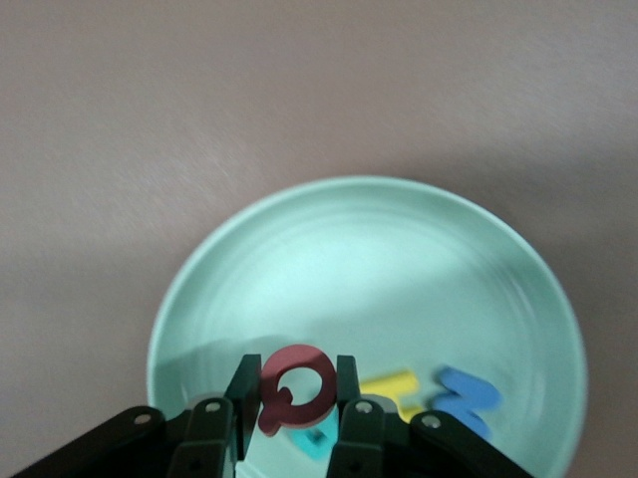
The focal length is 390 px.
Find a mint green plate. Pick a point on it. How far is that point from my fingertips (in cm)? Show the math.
Where the fingertips would meet: pixel (297, 389), depth ~ 16.4 cm
Mint green plate: pixel (391, 273), depth ~ 19.1 cm
Ahead = object depth - fingertip depth = 19.1 - 16.4 = 2.7 cm
Right of the fingertips ~ 4.4 cm
Down from the fingertips ~ -4.7 cm
Total distance = sqrt(ahead**2 + right**2 + down**2) = sqrt(2.7**2 + 4.4**2 + (-4.7)**2) = 7.0 cm
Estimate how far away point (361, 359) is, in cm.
19.7
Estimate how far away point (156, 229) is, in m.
0.196
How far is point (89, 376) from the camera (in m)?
0.210
